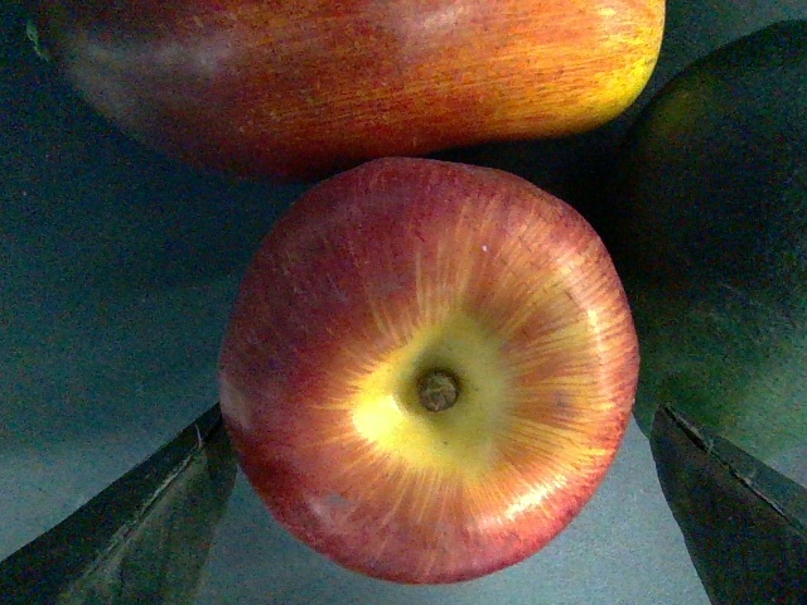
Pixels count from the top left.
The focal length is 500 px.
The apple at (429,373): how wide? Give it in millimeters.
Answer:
62 millimeters
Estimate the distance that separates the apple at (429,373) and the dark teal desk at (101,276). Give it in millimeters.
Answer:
109 millimeters
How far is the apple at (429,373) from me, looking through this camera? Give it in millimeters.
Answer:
77 millimeters
